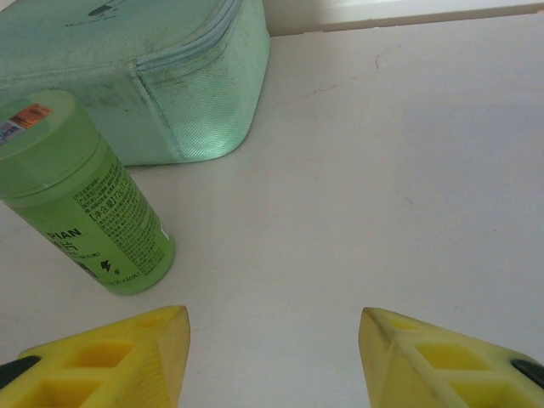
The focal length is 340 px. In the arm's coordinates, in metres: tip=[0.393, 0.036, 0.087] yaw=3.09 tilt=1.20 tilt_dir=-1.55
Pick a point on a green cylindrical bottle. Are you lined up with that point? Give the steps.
Green cylindrical bottle: at (65, 182)
Going straight down, the gripper lands at: (303, 388)
Gap right in the image ≈ -0.084 m
Gap up in the image ≈ 0.058 m
Image right, in the arm's axes = (cos(yaw), sin(yaw)) = (cos(3.09), sin(3.09)) = (-0.999, 0.052)
Image up, in the arm's axes = (-sin(yaw), cos(yaw)) = (-0.052, -0.999)
Move = gap right × image right + gap up × image up = -0.084 × (-0.999, 0.052) + 0.058 × (-0.052, -0.999) = (0.081, -0.062) m
Target = tip + move = (0.393, 0.036) + (0.081, -0.062) = (0.474, -0.026) m
Distance to move = √(0.081² + (-0.062)²) = 0.102 m
Lined up (within 0.02 m)? 0.102 ≥ 0.02, so no
